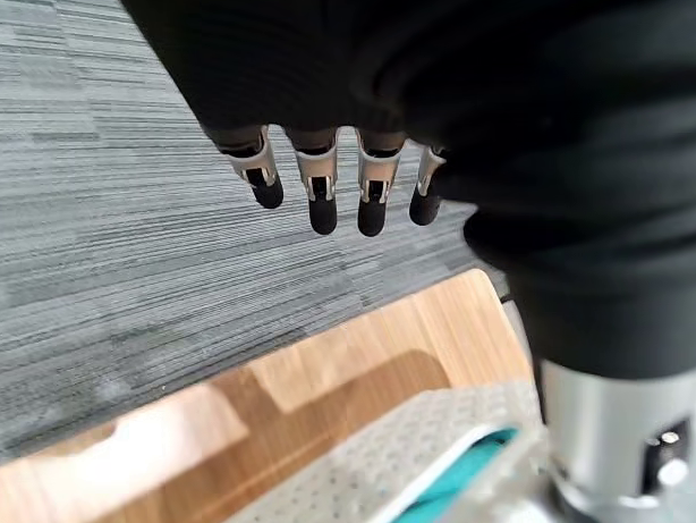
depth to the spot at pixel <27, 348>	43.2 cm
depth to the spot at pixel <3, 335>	42.4 cm
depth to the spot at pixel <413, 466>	13.6 cm
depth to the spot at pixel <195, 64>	7.1 cm
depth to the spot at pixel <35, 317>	44.4 cm
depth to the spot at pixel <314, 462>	19.4 cm
